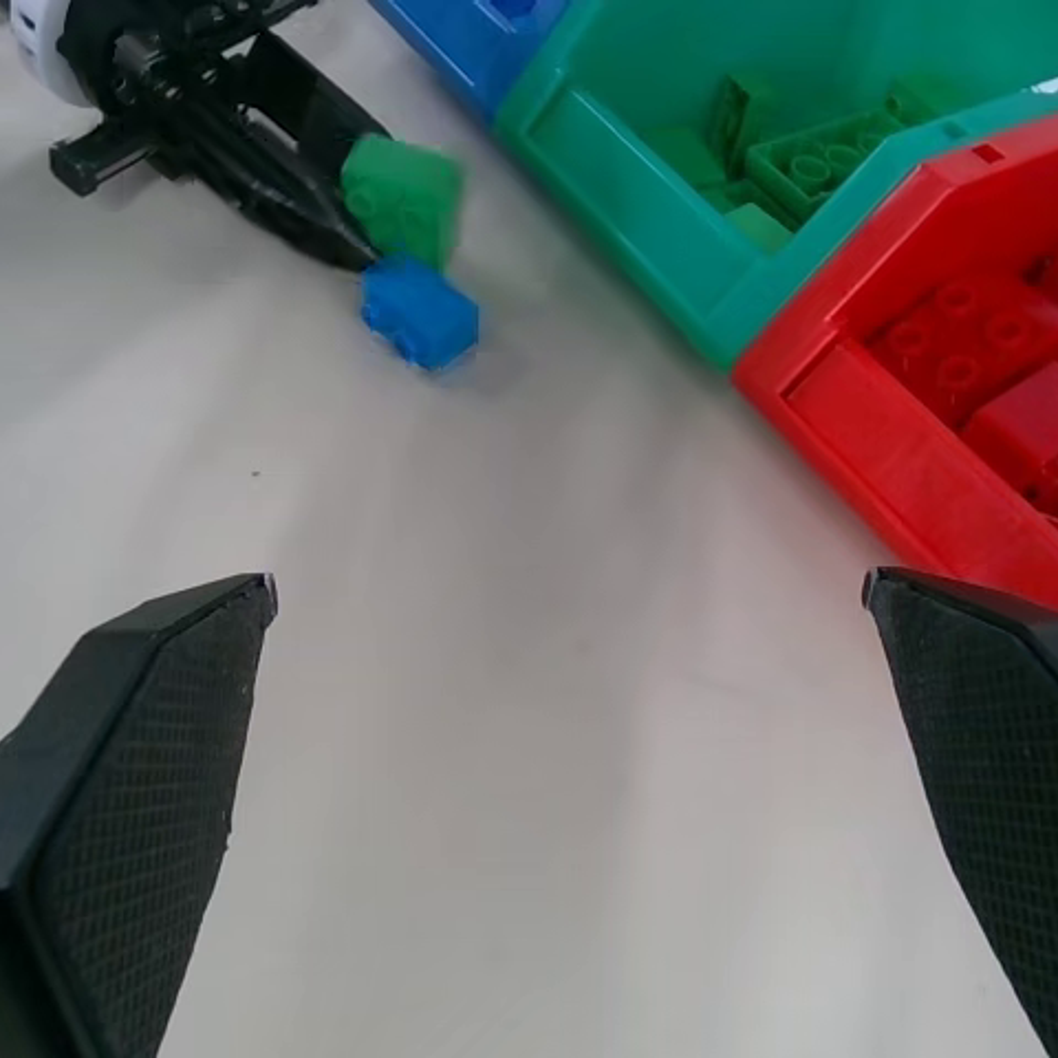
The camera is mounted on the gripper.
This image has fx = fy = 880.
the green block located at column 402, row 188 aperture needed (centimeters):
4
